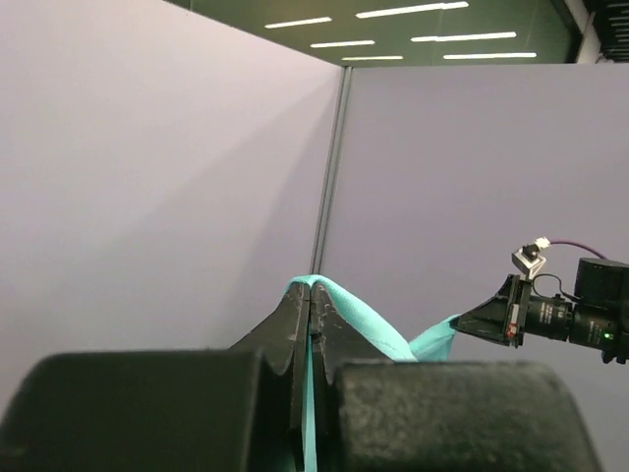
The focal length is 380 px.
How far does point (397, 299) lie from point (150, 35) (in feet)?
2.865

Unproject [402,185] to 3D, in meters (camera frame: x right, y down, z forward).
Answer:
(0.243, -0.153, 1.078)

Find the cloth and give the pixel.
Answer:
[354,310]

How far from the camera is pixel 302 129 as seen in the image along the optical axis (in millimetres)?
1101

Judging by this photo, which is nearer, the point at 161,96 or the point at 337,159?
the point at 161,96

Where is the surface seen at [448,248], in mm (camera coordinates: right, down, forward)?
(345, 23, 996)

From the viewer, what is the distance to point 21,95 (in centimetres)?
63.4

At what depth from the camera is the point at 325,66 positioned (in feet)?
3.609

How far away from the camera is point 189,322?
1.013 m

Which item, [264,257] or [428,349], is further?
[264,257]

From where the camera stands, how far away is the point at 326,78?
1.114 meters

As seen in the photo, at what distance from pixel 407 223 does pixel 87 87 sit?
2.643 feet

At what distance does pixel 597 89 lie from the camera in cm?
79.9

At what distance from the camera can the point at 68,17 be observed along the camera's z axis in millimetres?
652

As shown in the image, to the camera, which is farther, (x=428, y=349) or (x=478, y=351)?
(x=478, y=351)

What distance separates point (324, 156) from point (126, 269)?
657 millimetres

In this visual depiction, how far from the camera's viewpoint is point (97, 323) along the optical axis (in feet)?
2.734

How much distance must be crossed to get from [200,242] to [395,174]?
0.565 meters
